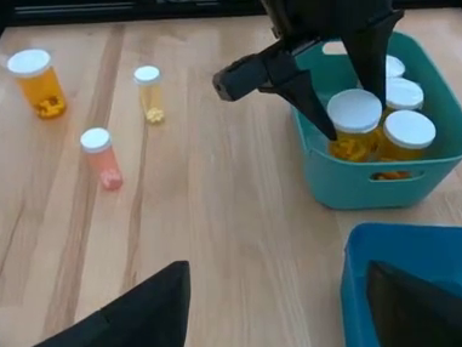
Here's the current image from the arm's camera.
> Horizontal alignment with the teal bin near (x=347, y=188) requires moving which way, left or right?
right
> Based on this wrist cam shot, is the white cap near (x=409, y=128) left of where the TCP is now? (yes/no)
No
> I need the approach-axis distance from the fingertips to the white cap near (x=409, y=128). (Unit: inches)
10.1
> How deep is the bottle near (x=96, y=138) relative to the fingertips, in the gripper's pointing direction (inches)?
10.1
> How far do the fingertips need to slide left or right to match up with the bottle near (x=96, y=138) (inches)? Positive means right.
-5.5
